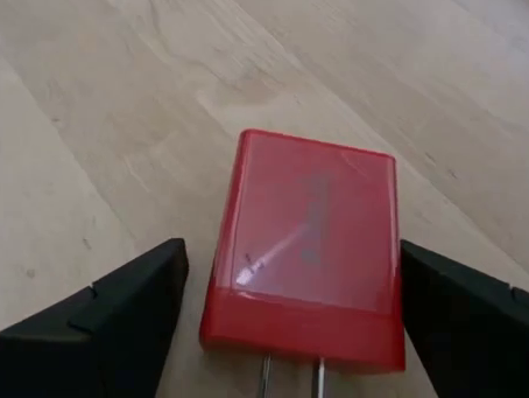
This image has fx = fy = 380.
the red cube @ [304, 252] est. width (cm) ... 4.1
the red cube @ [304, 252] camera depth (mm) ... 83
